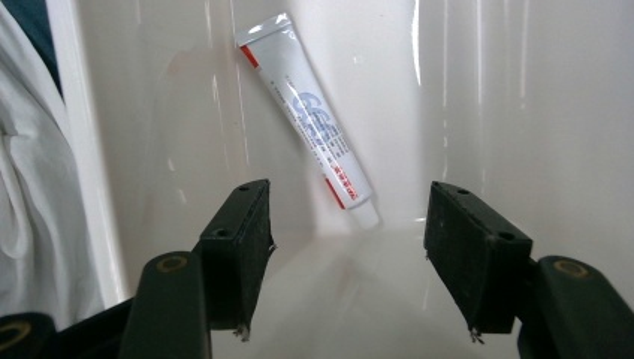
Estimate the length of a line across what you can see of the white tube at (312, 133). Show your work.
Actual size ≈ 13.4 cm
Opposite edges: (260, 24), (352, 216)
Apparent size = sqrt((352 - 260)^2 + (216 - 24)^2) = 213 px
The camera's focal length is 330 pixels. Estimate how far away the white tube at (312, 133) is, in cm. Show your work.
Depth = focal length * actual size / apparent size = 330 * 13.4 / 213 = 20.8 cm
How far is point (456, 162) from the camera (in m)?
0.213
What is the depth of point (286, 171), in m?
0.213
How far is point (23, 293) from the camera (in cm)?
26.3
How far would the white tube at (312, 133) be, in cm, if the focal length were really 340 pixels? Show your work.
Depth = focal length * actual size / apparent size = 340 * 13.4 / 213 = 21.4 cm
